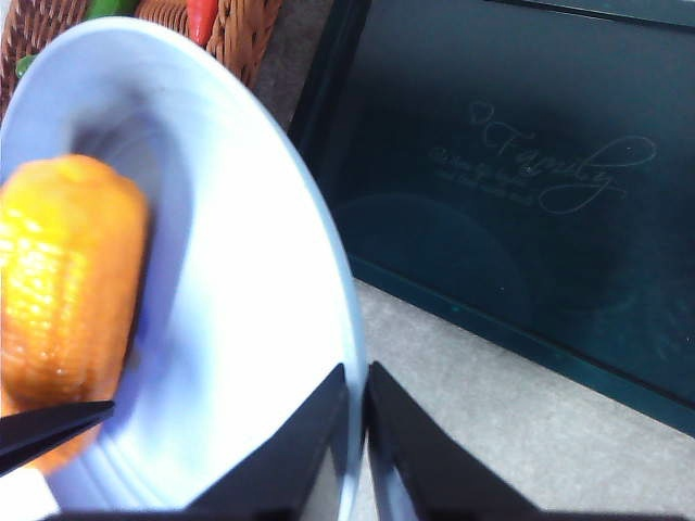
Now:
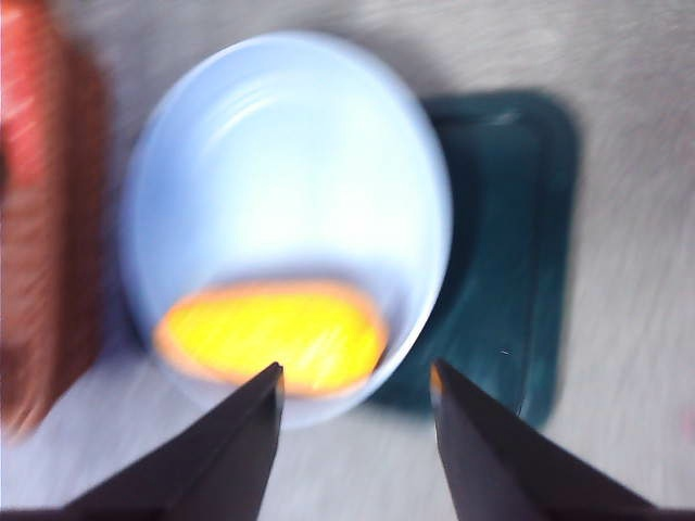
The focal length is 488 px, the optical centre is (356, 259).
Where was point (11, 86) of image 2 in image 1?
out of view
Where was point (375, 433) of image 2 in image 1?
[561, 392]
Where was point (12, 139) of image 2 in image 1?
out of view
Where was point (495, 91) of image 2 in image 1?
out of view
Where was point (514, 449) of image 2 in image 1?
on the gripper
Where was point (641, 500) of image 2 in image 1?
on the gripper
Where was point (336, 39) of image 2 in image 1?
out of view
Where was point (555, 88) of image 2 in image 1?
out of view
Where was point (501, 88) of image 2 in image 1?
out of view
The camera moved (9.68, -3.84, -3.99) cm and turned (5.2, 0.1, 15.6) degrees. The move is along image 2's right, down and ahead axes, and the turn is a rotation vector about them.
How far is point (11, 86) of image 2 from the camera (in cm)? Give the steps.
Same point in image 1: out of view, so can't triangulate
Estimated depth ~ 30.3 cm
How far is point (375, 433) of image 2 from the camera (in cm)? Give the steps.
Same point in image 1: (561, 392)
Lens distortion: small
With the camera's turn undone = (561, 392) rotated by (-5.2, -0.1, -15.6) degrees = (600, 378)
Shift in x = 600 - 375 = 225 px
Pixels from centre = 600 - 356 = 244 px
Depth = (focal length * move right - pixels from centre * move ahead) / shift = (488 * 9.68 - 244 * (-3.99)) / 225 = (4723.84 - (-973.56)) / 225 = 5697.4 / 225 = 25.3 cm
